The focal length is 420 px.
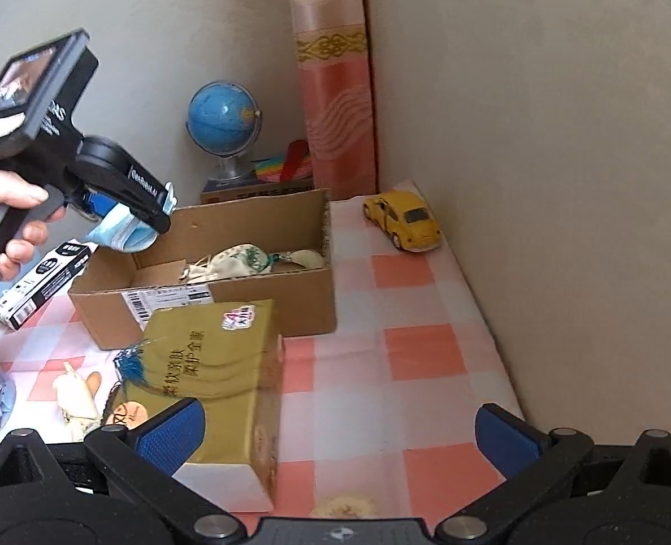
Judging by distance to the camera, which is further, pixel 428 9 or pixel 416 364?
pixel 428 9

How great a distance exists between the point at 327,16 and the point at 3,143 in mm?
724

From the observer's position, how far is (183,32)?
1063 mm

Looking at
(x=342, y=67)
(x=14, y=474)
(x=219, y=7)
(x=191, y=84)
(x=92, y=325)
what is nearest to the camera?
(x=14, y=474)

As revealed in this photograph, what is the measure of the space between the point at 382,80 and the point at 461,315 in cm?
56.4

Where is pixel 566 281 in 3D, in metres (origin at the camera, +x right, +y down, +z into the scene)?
(0.125, 0.003, 0.205)

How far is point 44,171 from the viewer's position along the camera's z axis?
0.215 m

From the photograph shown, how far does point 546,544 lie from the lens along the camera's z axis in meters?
0.046

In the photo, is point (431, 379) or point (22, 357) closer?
point (431, 379)

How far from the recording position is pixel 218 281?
0.990 ft

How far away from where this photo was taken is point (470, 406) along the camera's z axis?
263mm

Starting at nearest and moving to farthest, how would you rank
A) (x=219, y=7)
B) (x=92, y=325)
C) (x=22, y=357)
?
(x=92, y=325) → (x=22, y=357) → (x=219, y=7)

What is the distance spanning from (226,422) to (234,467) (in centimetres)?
2.7

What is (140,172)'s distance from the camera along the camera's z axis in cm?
26.5

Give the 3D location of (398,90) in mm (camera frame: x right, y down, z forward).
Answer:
(95, -281, 605)

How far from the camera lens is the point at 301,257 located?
0.401 metres

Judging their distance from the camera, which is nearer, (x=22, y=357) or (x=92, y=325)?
(x=92, y=325)

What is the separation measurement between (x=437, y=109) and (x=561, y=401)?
0.321 metres

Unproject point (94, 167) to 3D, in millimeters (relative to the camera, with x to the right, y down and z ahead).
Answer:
(-149, -68, 227)

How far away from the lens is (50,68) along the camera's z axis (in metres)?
0.180

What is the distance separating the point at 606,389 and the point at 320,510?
16.3 centimetres

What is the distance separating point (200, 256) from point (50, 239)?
1.372m

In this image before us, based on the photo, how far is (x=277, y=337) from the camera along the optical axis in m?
0.291
